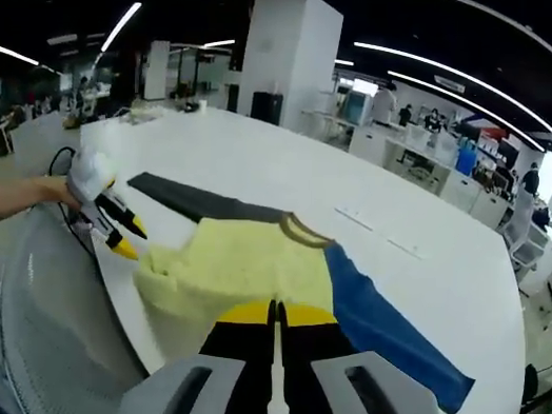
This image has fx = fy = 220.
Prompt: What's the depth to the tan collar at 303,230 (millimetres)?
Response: Estimated at 506mm.

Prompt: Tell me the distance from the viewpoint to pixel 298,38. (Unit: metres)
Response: Its depth is about 2.305m.

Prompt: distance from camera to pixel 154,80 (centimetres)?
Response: I'd say 511.2cm.

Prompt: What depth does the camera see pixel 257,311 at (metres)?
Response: It's about 0.096m away.

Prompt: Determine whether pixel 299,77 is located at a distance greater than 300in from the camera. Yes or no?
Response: No.

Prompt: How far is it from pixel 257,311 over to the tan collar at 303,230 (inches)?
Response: Approximately 16.4in.

